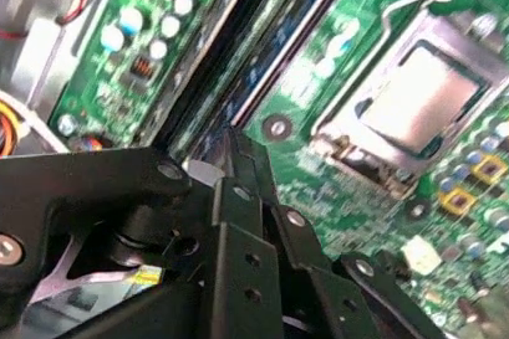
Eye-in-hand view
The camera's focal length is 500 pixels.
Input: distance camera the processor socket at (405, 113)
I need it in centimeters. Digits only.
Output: 18.8
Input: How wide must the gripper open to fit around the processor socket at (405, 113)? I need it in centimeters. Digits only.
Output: 6.5
